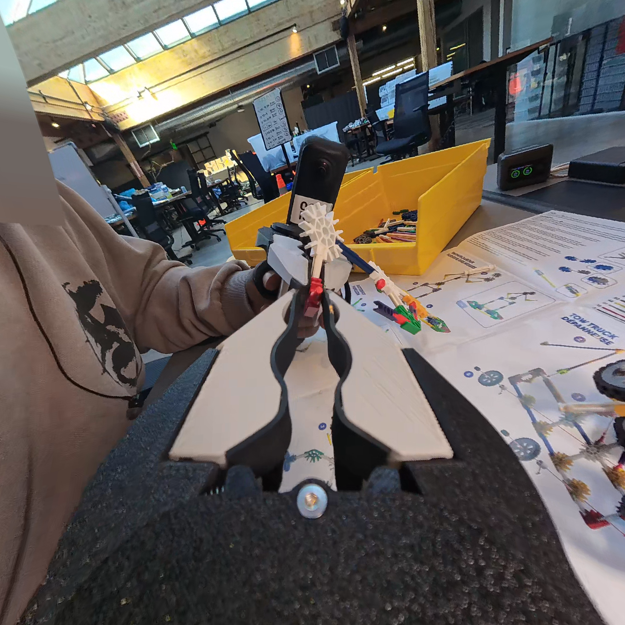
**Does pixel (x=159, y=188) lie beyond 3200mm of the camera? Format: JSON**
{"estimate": true}

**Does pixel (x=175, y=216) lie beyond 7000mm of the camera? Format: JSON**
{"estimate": false}

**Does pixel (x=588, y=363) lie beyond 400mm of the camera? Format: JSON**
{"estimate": false}

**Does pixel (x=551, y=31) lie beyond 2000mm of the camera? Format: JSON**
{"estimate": true}

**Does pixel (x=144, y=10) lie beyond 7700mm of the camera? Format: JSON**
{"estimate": false}

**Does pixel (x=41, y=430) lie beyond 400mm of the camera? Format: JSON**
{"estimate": false}

